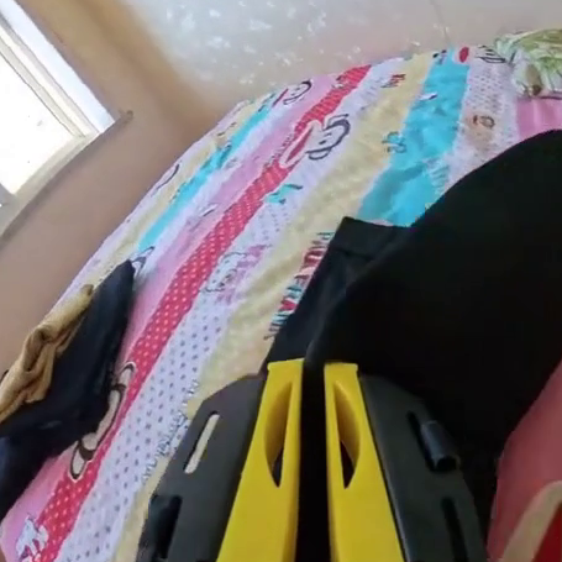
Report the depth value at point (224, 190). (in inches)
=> 34.8 in, roughly.
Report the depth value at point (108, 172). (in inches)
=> 64.8 in, roughly.
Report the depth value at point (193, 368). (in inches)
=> 18.3 in, roughly.
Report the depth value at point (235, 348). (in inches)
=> 17.6 in, roughly.
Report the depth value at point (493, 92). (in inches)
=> 25.3 in, roughly.
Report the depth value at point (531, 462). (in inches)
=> 7.7 in, roughly.
